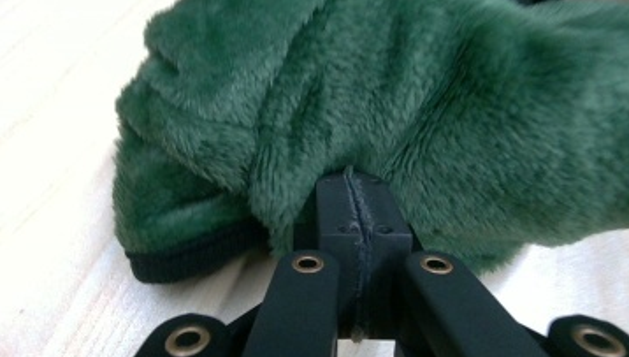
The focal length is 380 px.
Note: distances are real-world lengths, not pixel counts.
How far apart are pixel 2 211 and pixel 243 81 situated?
3.66 inches

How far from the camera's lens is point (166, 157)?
109 mm

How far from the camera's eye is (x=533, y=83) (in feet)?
0.30

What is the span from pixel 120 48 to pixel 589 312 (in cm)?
19.9

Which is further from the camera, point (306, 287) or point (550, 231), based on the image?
point (550, 231)

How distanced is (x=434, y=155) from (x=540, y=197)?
2.7cm

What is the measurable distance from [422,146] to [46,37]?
0.531 feet

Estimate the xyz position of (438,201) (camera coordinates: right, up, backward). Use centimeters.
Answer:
(2.9, -0.5, -8.8)

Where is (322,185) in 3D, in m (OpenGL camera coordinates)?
(0.002, -0.002, -0.091)

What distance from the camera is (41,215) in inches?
4.88

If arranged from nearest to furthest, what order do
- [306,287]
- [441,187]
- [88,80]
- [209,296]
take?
[306,287] → [441,187] → [209,296] → [88,80]

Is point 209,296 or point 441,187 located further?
point 209,296

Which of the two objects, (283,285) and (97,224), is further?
(97,224)

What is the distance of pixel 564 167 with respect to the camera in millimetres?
90

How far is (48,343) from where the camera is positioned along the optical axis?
0.350ft

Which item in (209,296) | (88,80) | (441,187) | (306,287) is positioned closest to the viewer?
(306,287)

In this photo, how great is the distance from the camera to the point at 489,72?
95 mm

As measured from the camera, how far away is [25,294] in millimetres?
112

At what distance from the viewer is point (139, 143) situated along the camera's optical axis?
0.367ft

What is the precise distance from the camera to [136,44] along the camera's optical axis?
16.1 cm

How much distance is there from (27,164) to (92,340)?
0.222 ft

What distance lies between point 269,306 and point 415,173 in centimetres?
4.7

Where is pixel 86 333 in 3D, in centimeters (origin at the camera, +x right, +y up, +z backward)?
(-6.5, -4.4, -10.8)
